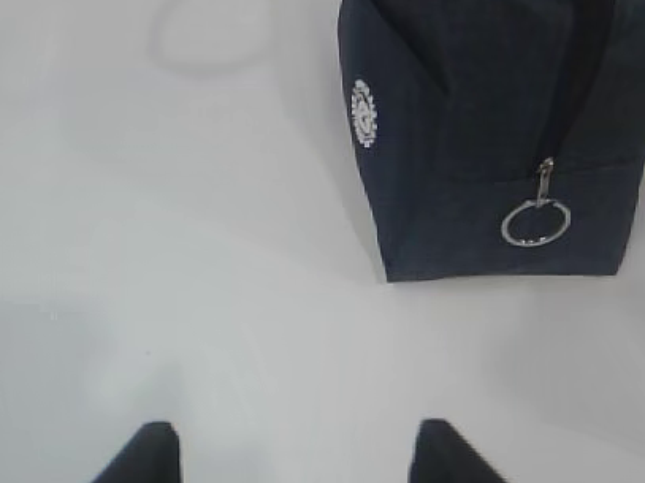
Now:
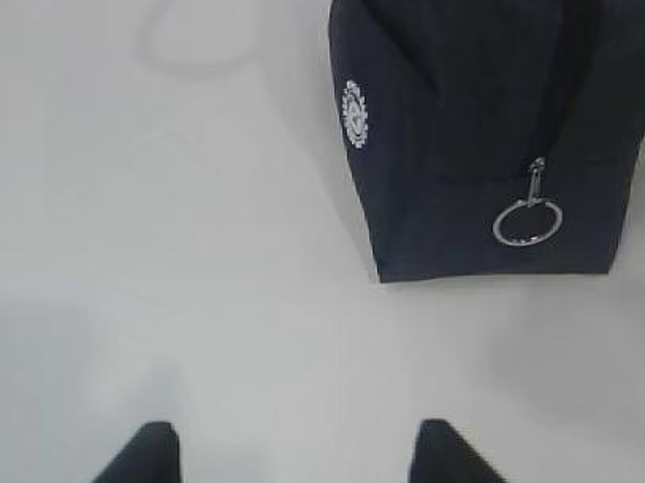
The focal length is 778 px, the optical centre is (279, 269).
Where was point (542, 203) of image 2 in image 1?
[551, 204]
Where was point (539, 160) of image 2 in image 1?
[548, 161]
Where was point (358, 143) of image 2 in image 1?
[367, 142]
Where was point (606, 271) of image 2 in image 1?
[613, 273]
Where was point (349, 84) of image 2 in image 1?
[358, 84]
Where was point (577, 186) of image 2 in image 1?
[586, 187]
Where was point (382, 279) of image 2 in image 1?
[389, 279]
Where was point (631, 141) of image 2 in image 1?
[640, 143]
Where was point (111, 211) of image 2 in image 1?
[119, 208]
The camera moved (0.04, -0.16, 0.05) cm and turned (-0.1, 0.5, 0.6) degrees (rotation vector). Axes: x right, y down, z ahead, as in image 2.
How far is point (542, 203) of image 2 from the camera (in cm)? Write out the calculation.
Match in image 1: (551, 204)
Lens distortion: small
Without the rotation = (551, 204) rotated by (0.1, -0.5, -0.6) degrees = (543, 200)
Parallax in y = 200 - 203 = -3 px, too small to triangulate
Depth by eye: about 34.9 cm
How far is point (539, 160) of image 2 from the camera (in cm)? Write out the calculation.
Match in image 1: (548, 161)
Lens distortion: small
Without the rotation = (548, 161) rotated by (0.1, -0.5, -0.6) degrees = (539, 157)
Parallax in y = 157 - 160 = -3 px, too small to triangulate
Depth by eye: about 33.0 cm
